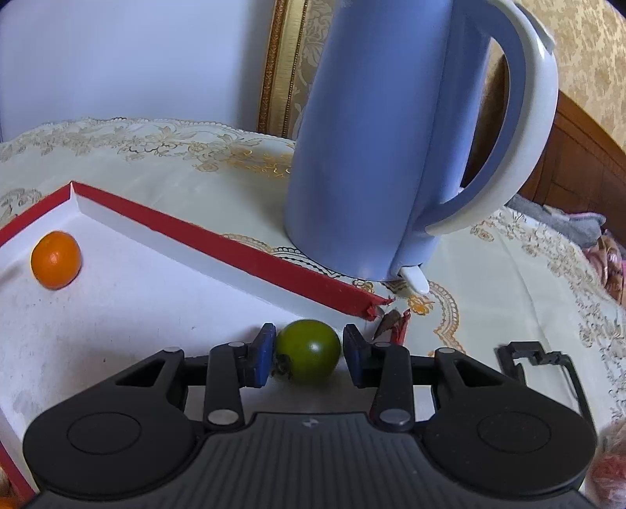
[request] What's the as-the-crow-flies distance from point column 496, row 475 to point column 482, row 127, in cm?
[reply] 94.7cm
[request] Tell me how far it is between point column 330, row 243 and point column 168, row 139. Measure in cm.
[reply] 34.9cm
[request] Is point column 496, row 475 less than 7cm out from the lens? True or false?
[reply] true
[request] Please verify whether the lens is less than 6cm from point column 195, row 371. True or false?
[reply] false
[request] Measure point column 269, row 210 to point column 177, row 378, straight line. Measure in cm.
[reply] 23.0cm
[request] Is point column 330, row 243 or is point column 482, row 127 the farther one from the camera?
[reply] point column 482, row 127
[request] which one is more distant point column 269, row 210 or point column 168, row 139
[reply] point column 168, row 139
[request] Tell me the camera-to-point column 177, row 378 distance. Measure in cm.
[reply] 7.5cm
